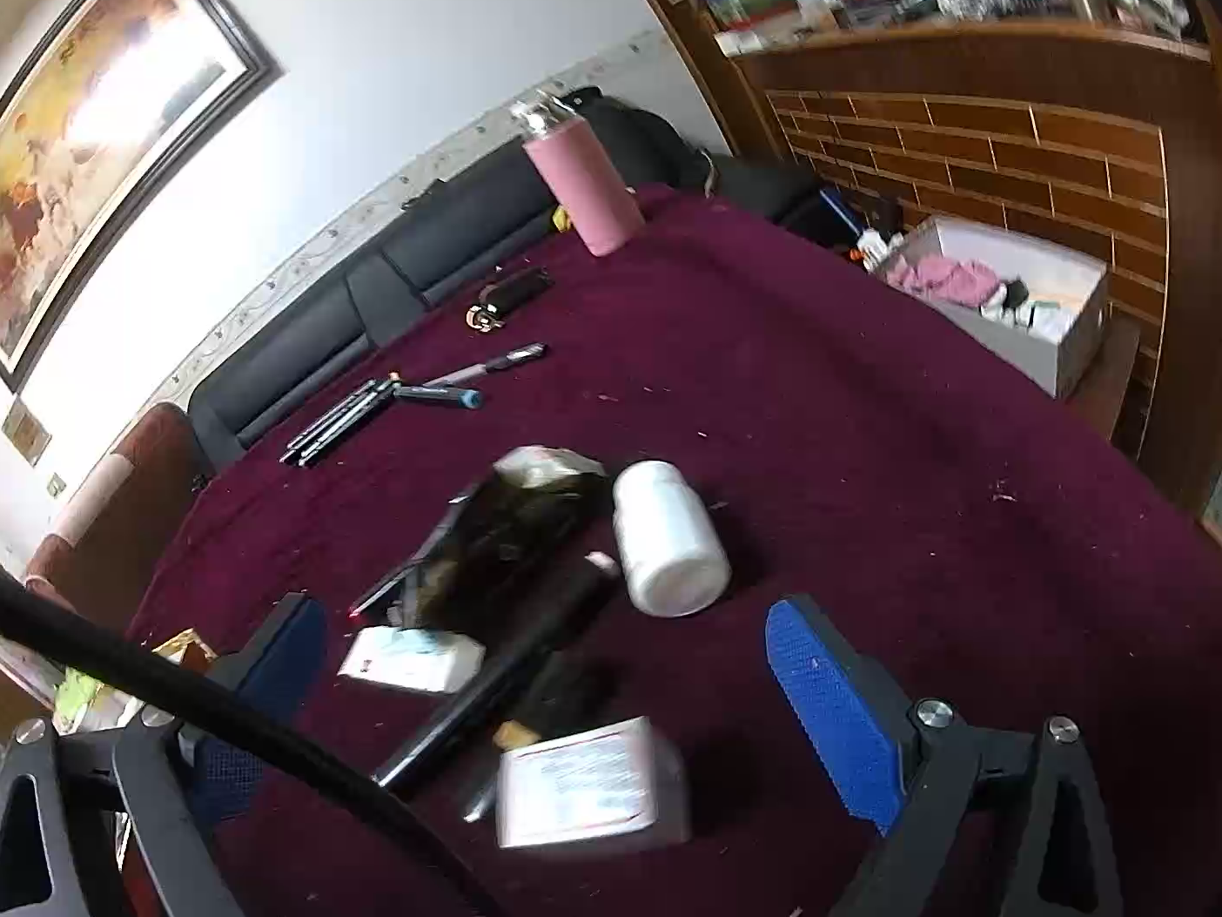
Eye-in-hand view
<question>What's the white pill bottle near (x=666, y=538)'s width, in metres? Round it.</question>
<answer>The white pill bottle near (x=666, y=538) measures 0.04 m across.</answer>
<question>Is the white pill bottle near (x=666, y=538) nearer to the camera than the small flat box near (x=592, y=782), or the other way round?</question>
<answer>Checking the small flat box near (x=592, y=782) against the white pill bottle near (x=666, y=538), the one with less depth is the small flat box.</answer>
